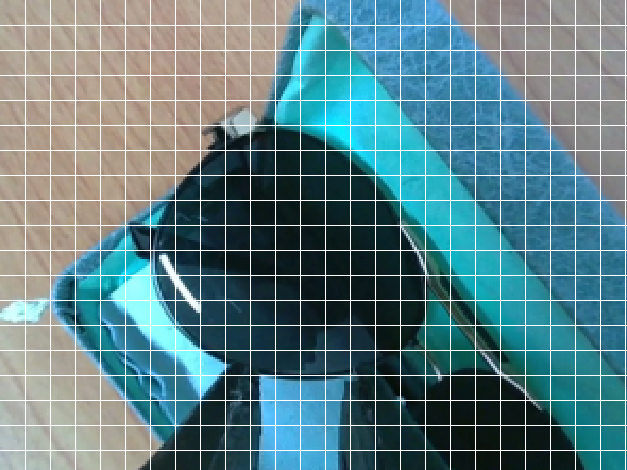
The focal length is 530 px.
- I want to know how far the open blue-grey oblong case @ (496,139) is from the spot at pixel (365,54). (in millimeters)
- Approximately 22 mm.
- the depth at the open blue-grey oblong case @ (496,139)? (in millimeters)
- Approximately 74 mm.
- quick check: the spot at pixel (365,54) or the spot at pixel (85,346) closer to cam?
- The spot at pixel (365,54).
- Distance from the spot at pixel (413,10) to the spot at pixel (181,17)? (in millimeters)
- Approximately 102 mm.
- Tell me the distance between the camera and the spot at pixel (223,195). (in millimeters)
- Approximately 114 mm.
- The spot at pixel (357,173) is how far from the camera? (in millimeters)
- Approximately 122 mm.
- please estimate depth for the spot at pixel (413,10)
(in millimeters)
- Approximately 73 mm.
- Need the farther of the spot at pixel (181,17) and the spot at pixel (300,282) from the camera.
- The spot at pixel (181,17).
